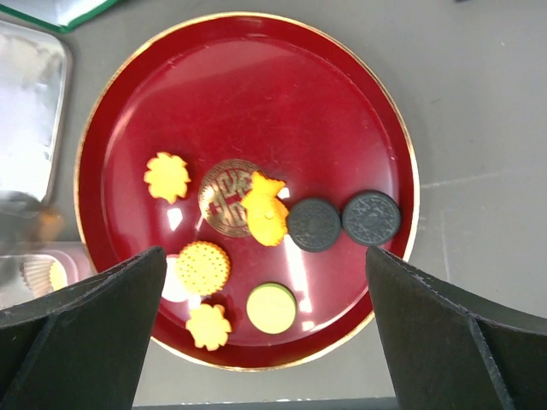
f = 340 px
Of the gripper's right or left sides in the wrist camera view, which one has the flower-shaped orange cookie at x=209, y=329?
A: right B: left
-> B
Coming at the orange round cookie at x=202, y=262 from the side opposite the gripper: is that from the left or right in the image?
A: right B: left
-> B
